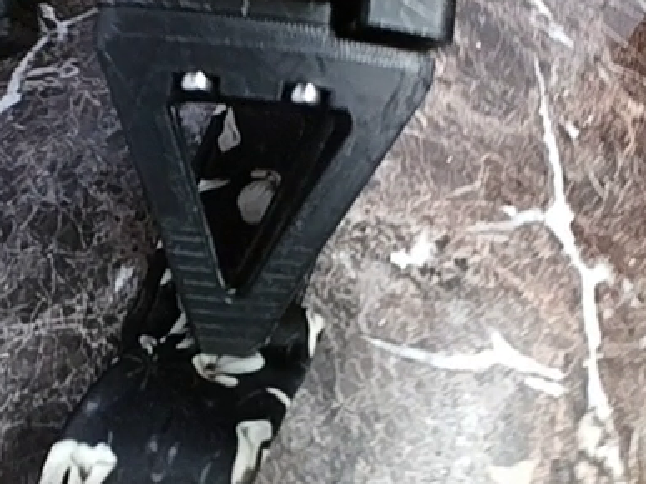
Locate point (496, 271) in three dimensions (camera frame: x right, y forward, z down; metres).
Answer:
(0.061, 0.195, 0.010)

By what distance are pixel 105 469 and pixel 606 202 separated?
0.717 ft

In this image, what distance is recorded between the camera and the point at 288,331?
5.80 inches

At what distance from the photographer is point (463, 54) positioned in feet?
0.842

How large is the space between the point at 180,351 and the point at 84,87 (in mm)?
118

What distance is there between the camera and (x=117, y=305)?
157 millimetres

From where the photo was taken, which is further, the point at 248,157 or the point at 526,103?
the point at 526,103

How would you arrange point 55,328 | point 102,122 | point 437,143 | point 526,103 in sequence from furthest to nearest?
point 526,103 → point 437,143 → point 102,122 → point 55,328

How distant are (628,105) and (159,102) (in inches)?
10.34

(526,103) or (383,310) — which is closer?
(383,310)

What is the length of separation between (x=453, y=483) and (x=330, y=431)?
0.040 m

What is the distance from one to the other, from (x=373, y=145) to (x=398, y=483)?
0.093 m

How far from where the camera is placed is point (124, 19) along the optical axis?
3.88 inches

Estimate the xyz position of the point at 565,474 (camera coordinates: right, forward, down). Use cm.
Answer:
(8.0, 16.2, 7.2)

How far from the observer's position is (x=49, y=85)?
194 mm

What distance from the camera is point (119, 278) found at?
16.1cm

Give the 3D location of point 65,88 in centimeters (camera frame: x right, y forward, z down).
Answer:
(-9.5, 19.5, -5.9)

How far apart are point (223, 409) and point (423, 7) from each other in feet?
0.307

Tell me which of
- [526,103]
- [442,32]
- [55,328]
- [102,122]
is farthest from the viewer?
[526,103]

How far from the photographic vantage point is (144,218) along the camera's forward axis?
0.174m

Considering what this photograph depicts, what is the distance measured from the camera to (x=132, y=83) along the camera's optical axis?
10.4 cm

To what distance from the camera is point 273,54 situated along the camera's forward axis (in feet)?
0.347

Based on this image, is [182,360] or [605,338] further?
[605,338]
